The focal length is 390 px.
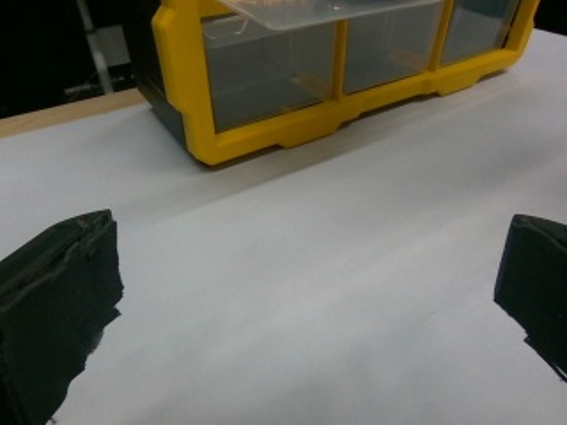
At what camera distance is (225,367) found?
17.7 cm

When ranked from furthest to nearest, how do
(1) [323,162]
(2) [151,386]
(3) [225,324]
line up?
(1) [323,162]
(3) [225,324]
(2) [151,386]

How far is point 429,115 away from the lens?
36.6 cm

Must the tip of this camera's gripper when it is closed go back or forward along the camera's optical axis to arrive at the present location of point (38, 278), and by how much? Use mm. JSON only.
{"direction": "back", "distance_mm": 52}

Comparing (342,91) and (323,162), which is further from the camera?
(342,91)

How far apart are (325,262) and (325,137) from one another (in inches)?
5.76

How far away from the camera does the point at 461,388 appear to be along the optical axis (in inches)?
6.69

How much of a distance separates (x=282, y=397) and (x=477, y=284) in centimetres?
12.4

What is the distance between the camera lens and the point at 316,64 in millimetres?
305

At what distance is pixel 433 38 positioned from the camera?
1.187 feet

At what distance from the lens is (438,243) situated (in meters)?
0.238

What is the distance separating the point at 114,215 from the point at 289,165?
134mm

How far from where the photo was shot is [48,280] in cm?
6.3

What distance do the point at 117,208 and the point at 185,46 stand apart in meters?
0.117

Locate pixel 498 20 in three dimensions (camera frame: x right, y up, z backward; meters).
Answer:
(0.223, 0.200, -0.403)

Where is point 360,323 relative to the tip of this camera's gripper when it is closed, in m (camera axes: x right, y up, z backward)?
(0.033, -0.048, -0.081)

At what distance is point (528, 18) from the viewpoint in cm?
41.2

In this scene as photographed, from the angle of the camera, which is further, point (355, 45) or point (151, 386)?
point (355, 45)

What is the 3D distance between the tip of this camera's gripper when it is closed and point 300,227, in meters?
0.135

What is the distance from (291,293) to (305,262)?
0.076 ft

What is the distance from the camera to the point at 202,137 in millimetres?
270

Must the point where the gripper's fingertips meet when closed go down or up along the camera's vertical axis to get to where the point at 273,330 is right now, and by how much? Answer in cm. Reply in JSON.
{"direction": "down", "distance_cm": 5.1}

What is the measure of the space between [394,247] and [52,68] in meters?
1.678

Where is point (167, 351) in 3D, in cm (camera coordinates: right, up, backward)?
(-5.6, -6.7, -18.2)

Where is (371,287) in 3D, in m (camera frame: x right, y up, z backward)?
(0.048, -0.041, -0.212)

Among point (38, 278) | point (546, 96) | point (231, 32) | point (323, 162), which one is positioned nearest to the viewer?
point (38, 278)

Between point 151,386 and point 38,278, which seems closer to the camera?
point 38,278
